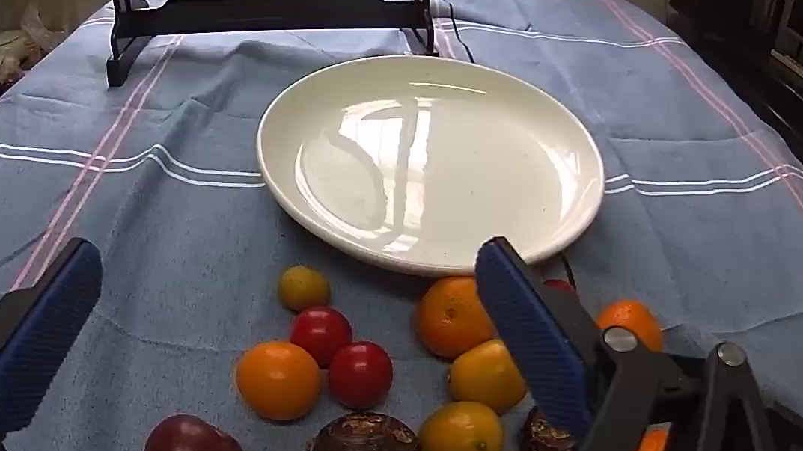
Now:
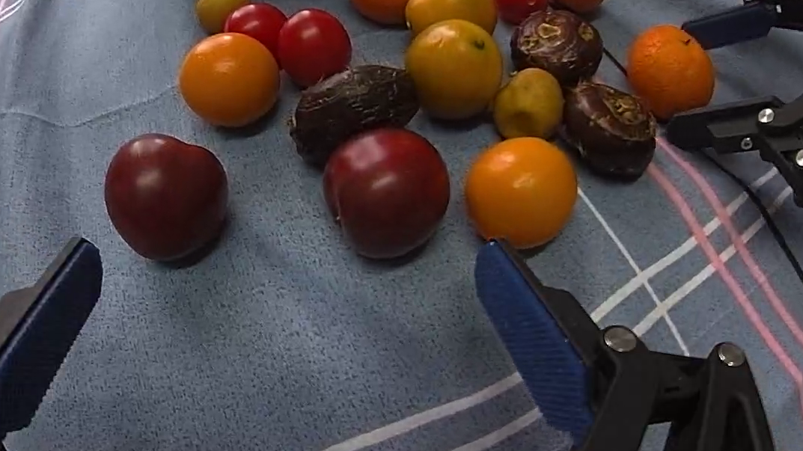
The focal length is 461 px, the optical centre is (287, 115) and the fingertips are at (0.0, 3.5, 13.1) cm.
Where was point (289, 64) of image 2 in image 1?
[333, 383]
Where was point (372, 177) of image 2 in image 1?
out of view
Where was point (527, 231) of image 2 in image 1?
out of view
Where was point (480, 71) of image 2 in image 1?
out of view
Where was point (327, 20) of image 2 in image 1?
[378, 358]
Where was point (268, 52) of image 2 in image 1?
[318, 369]
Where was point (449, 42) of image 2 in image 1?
[460, 432]
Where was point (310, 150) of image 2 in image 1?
out of view
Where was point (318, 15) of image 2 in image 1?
[373, 352]
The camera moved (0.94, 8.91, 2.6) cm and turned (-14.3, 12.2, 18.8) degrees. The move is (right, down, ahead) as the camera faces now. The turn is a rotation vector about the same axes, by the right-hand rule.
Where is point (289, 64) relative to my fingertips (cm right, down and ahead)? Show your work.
Match in image 1: (333, 383)
Lens distortion: too large to triangulate
Depth ~ 18.6 cm
Right of the camera = (x - centre x) * depth / focal length = (289 - 287) * 18.6 / 461 = 0.1 cm
Down from the camera = (y - centre y) * depth / focal length = (64 - 115) * 18.6 / 461 = -2.1 cm
Offset = (right, down, depth) - fingertips = (0.1, -2.1, 18.6) - (0.0, 3.5, 13.1) = (0.1, -5.6, 5.5) cm
Between the fingers? no
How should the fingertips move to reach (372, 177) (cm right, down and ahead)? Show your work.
Match in image 1: out of view, so can't triangulate
Depth ~ 12.4 cm
Right of the camera = (x - centre x) * depth / focal length = (372 - 287) * 12.4 / 461 = 2.3 cm
Down from the camera = (y - centre y) * depth / focal length = (177 - 115) * 12.4 / 461 = 1.7 cm
Offset = (right, down, depth) - fingertips = (2.3, 1.7, 12.4) - (0.0, 3.5, 13.1) = (2.3, -1.8, -0.7) cm
Between the fingers? no
